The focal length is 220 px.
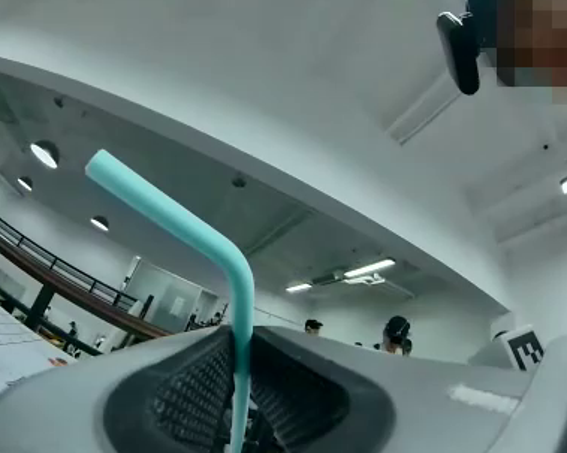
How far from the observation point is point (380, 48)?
1848mm

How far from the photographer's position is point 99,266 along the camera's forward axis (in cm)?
450.7

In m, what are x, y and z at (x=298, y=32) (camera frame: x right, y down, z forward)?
(0.231, -1.914, 1.846)

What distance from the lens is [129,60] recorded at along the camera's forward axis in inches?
51.04

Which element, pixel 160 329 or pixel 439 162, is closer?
pixel 160 329

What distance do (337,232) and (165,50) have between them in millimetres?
3683

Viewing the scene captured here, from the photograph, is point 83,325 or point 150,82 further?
point 83,325

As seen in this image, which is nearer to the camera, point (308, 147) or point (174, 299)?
point (308, 147)

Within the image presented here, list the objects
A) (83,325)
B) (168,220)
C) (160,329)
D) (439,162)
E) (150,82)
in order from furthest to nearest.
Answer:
(83,325) > (439,162) > (150,82) > (160,329) > (168,220)

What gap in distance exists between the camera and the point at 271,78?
6.277 feet

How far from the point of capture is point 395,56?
1.868 metres

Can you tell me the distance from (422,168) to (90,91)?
10.722 feet

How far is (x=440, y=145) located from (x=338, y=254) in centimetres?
284.0

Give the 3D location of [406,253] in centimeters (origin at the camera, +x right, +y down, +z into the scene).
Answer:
(107.5, 23.5, 193.0)

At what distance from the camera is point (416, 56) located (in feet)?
5.945

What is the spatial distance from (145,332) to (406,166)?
2665 millimetres

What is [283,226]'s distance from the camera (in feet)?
14.208

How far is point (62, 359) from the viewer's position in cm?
48.1

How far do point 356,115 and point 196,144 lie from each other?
5.636 feet

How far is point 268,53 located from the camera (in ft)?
6.557

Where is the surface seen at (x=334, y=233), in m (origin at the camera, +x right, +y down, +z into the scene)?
(0.925, 0.136, 4.162)

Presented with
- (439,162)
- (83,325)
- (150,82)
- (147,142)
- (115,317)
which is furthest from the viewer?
(83,325)

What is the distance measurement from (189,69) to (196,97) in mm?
407
